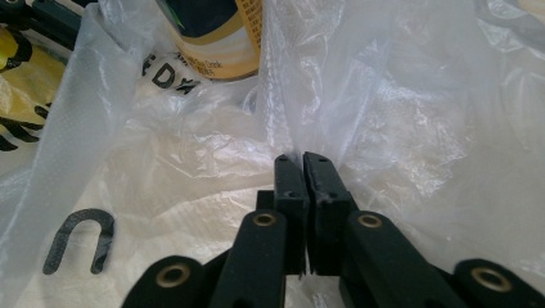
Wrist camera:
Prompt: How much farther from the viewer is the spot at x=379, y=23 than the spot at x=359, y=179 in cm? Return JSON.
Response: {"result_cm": 2.6}

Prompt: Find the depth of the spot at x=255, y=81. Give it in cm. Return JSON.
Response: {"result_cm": 14.0}

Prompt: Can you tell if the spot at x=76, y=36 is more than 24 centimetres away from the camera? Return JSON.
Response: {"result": false}

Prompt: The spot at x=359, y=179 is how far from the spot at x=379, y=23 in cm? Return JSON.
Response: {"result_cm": 7.2}

